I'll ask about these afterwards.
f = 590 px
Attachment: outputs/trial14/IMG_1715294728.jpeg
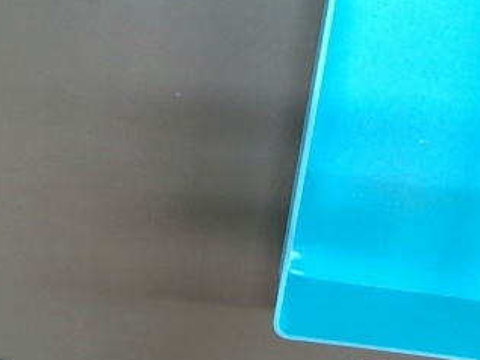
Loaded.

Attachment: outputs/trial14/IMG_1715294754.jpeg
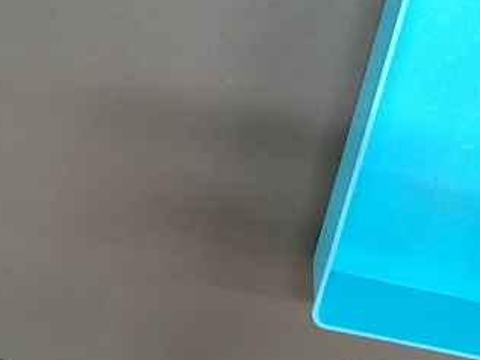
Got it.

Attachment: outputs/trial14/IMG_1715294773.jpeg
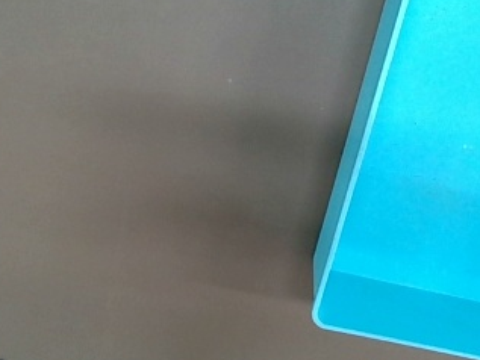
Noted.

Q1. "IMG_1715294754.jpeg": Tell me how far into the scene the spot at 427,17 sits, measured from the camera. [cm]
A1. Close to 51.9 centimeters.

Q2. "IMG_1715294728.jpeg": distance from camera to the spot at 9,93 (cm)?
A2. 53.7 centimeters or so.

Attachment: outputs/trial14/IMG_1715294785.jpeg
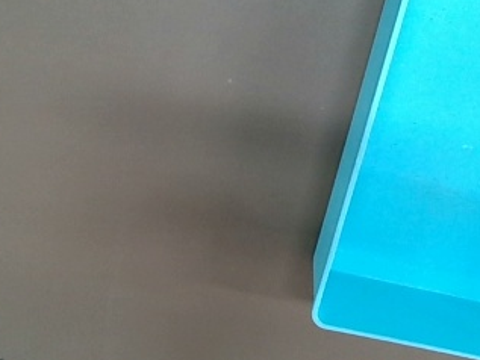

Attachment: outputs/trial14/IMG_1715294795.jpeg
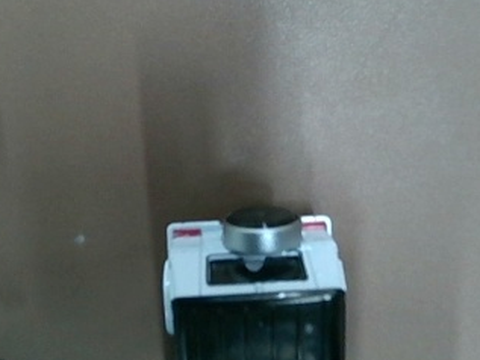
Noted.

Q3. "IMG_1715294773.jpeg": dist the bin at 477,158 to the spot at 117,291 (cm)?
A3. 38.1 centimeters or so.

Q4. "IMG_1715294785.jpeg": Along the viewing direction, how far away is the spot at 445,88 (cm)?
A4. I'd estimate 53.8 centimeters.

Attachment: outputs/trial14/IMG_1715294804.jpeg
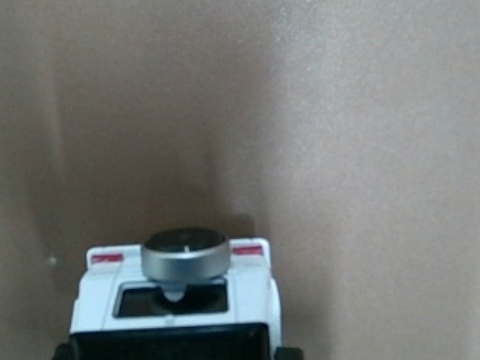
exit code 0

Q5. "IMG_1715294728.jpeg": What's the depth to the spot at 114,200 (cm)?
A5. Looks like 56.7 centimeters.

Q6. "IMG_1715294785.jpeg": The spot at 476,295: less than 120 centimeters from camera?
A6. Yes.

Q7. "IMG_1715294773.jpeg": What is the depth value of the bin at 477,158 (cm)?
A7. Estimated at 55.7 centimeters.

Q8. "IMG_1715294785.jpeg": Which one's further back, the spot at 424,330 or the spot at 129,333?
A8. I think the spot at 129,333.

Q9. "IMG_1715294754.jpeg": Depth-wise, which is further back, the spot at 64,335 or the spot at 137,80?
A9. The spot at 64,335 is the more distant one.

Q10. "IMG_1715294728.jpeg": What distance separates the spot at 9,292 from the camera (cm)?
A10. 60.1 centimeters from the camera.

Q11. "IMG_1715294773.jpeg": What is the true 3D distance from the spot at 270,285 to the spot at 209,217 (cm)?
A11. Best guess: 9.6 centimeters.

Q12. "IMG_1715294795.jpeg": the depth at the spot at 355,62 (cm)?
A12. 18.0 centimeters, roughly.

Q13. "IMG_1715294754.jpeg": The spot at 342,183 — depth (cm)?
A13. The depth is 51.1 centimeters.

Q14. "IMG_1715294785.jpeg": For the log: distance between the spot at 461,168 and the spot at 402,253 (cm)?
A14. Approximately 10.1 centimeters.

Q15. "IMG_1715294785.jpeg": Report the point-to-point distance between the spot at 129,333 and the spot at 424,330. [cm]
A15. Estimated: 30.0 centimeters.

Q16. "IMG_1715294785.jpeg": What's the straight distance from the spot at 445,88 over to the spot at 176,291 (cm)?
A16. Looks like 33.0 centimeters.

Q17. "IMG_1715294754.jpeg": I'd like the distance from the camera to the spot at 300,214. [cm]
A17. The spot at 300,214 sits about 57.9 centimeters away.

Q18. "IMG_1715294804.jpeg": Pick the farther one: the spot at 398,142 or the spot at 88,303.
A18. The spot at 398,142, I'd say.

